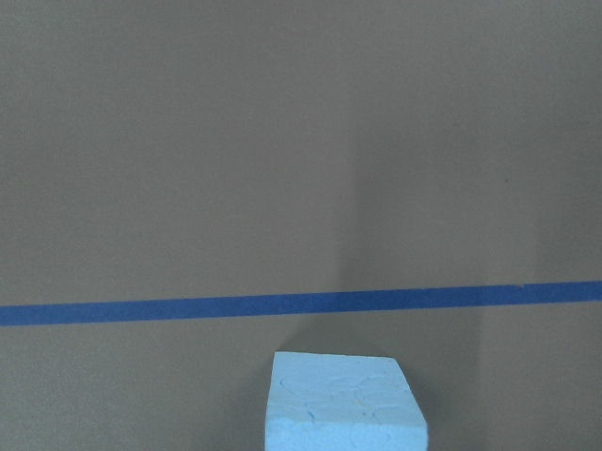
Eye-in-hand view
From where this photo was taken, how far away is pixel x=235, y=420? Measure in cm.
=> approximately 21.7 cm
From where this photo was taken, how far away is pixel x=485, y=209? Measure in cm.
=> approximately 20.5 cm
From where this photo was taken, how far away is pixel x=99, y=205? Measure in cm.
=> approximately 20.3 cm
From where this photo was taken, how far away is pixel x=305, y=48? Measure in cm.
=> approximately 19.5 cm
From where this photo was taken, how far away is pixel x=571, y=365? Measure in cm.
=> approximately 21.5 cm
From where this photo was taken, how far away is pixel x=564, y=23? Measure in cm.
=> approximately 19.5 cm
